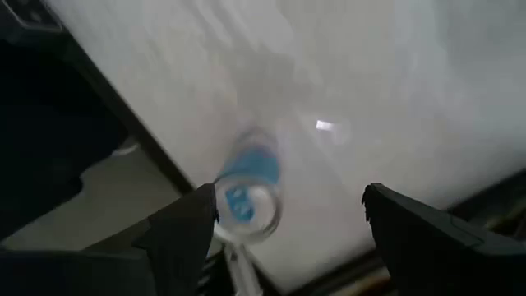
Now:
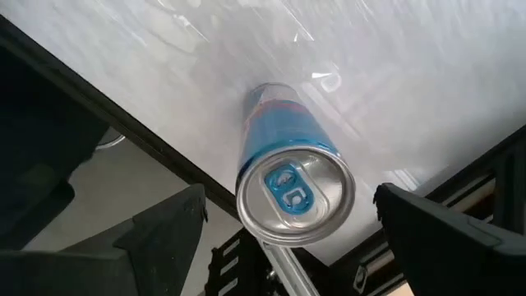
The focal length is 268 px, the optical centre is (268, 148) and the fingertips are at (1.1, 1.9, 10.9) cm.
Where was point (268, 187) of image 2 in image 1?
[227, 198]
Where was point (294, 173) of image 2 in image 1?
[245, 193]
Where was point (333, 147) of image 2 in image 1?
[279, 186]
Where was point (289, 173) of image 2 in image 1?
[241, 192]
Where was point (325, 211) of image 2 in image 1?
[260, 226]
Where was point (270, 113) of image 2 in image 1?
[249, 151]
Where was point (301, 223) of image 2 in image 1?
[244, 228]
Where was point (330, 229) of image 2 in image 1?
[262, 238]
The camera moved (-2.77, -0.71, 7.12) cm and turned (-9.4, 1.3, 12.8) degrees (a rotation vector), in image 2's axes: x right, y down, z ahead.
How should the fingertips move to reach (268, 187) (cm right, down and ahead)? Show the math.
In image 1: (227, 198)
Lens distortion: small
With the camera's turn undone = (227, 198) rotated by (9.4, -1.3, -12.8) degrees = (229, 162)
Parallax in x = 229 - 268 = -39 px
Pixels from centre = 229 - 268 = -39 px
Depth = (focal length × move right - pixels from centre × move ahead) / parallax = (268 × (-2.77) - (-39) × 7.12) / (-39) = (-742.36 - (-277.68)) / (-39) = -464.68 / (-39) = 11.9 cm
Right of the camera = (x - centre x) × depth / focal length = (268 - 268) × 11.9 / 268 = 0.0 cm
Down from the camera = (y - centre y) × depth / focal length = (187 - 148) × 11.9 / 268 = 1.7 cm
From the fingertips = (right, down, depth) - fingertips = (0.0, 1.7, 11.9) - (1.1, 1.9, 10.9) = (-1.1, -0.2, 1.0) cm
Between the fingers? maybe
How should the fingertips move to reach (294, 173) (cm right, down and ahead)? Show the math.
In image 1: (245, 193)
Lens distortion: small
With the camera's turn undone = (245, 193) rotated by (9.4, -1.3, -12.8) degrees = (245, 154)
Parallax in x = 245 - 294 = -49 px
Pixels from centre = 245 - 268 = -23 px
Depth = (focal length × move right - pixels from centre × move ahead) / parallax = (268 × (-2.77) - (-23) × 7.12) / (-49) = (-742.36 - (-163.76)) / (-49) = -578.6 / (-49) = 11.8 cm
Right of the camera = (x - centre x) × depth / focal length = (294 - 268) × 11.8 / 268 = 1.1 cm
Down from the camera = (y - centre y) × depth / focal length = (173 - 148) × 11.8 / 268 = 1.1 cm
From the fingertips = (right, down, depth) - fingertips = (1.1, 1.1, 11.8) - (1.1, 1.9, 10.9) = (0.0, -0.8, 0.9) cm
Between the fingers? maybe
